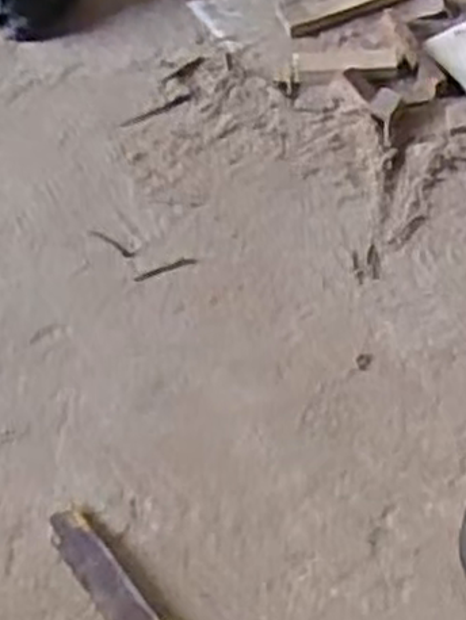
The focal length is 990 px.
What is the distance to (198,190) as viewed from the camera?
0.941 metres

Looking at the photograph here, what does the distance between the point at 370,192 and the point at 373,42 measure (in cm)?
20.0

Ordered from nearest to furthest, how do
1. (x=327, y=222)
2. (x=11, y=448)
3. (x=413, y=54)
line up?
(x=11, y=448) → (x=327, y=222) → (x=413, y=54)

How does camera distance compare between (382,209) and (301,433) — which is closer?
(301,433)

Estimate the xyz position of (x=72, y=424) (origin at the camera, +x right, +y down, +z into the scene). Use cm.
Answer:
(-13.0, 9.4, 81.9)

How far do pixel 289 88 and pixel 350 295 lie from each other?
25.8 centimetres

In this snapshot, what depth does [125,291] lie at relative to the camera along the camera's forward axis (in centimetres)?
87.7

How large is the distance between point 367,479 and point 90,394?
24.3 centimetres

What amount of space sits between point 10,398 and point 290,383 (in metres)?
0.236

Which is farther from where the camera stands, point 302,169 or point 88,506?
point 302,169

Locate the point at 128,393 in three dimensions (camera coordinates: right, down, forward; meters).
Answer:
(-0.086, 0.069, 0.825)

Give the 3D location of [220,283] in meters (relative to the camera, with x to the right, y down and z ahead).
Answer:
(-0.011, -0.023, 0.870)

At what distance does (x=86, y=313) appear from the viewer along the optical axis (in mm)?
875

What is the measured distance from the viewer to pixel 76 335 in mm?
865

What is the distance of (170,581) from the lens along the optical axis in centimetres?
72.3

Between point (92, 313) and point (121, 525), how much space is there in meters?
0.203

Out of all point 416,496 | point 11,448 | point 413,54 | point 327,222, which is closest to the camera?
point 416,496

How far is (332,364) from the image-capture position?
807 mm

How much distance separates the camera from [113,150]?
0.986 m

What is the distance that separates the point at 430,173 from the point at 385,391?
0.234 meters

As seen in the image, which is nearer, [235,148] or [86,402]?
[86,402]

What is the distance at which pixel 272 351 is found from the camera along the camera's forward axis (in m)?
0.819

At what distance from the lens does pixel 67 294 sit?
0.889m
